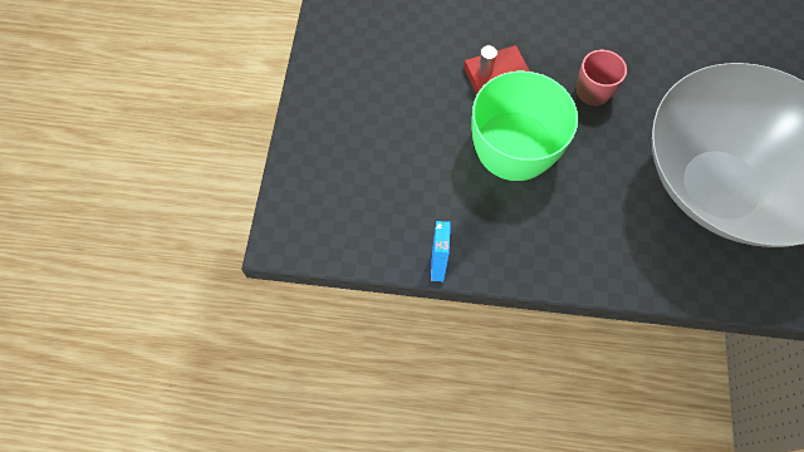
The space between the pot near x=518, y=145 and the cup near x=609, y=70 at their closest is 4.3 cm.
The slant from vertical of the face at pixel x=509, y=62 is 90 degrees.
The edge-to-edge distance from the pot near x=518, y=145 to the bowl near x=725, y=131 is 7.0 cm.
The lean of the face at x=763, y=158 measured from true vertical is 49 degrees.
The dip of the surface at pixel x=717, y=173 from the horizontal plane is 0 degrees.
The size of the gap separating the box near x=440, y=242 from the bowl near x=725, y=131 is 20.3 cm.
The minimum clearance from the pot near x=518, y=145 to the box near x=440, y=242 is 9.4 cm.
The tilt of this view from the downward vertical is 23 degrees.
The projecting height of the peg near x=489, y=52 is 3.3 cm.
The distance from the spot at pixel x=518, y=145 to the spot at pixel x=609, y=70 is 13.6 cm.
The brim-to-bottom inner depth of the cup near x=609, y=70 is 3.7 cm.
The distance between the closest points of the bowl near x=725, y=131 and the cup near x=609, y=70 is 5.5 cm.
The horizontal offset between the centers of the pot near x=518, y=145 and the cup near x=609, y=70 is 11.7 cm.
